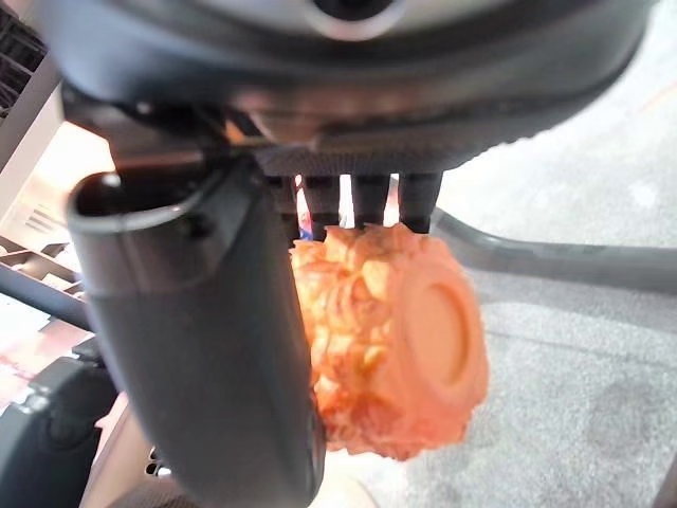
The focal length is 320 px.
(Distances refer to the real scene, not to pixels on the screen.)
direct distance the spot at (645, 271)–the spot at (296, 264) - 528 millimeters.
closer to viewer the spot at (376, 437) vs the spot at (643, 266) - The spot at (376, 437).
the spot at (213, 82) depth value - 47 millimeters.
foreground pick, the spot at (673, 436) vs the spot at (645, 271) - The spot at (673, 436).
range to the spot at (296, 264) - 112 millimeters.
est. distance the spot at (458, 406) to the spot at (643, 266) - 498 millimeters.
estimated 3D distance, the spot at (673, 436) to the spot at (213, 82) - 521 millimeters.
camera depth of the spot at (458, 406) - 100 millimeters.
